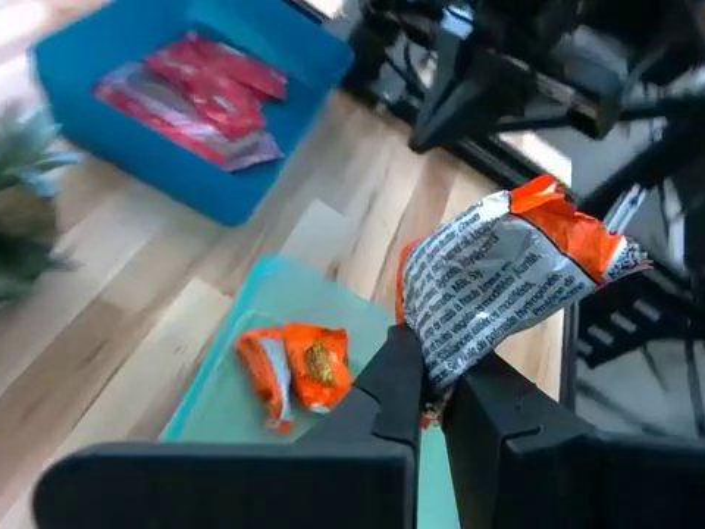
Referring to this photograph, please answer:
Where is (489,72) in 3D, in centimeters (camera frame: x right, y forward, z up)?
(8.6, 29.4, 12.0)

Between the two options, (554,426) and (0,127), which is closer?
(554,426)

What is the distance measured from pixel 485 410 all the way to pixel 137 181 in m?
0.395

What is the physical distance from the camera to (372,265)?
1.508ft

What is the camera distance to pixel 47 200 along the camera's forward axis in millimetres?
262

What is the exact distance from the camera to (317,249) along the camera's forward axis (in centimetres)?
44.2

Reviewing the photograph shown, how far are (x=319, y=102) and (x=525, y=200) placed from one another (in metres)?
0.504

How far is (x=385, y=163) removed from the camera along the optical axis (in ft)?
1.799

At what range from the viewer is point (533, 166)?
65.6 centimetres

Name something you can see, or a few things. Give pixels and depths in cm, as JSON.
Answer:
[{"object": "orange-wrapped candy", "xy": [516, 279], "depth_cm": 7.8}]

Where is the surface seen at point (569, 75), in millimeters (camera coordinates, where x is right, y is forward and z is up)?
(124, 264, 108)

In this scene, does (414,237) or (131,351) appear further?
(414,237)

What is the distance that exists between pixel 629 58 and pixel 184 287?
13.28 inches

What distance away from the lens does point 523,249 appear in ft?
0.249

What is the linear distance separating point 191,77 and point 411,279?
0.435 meters

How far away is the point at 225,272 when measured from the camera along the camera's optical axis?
15.34 inches

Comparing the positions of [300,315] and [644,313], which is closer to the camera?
[300,315]

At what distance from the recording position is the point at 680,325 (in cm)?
66.5
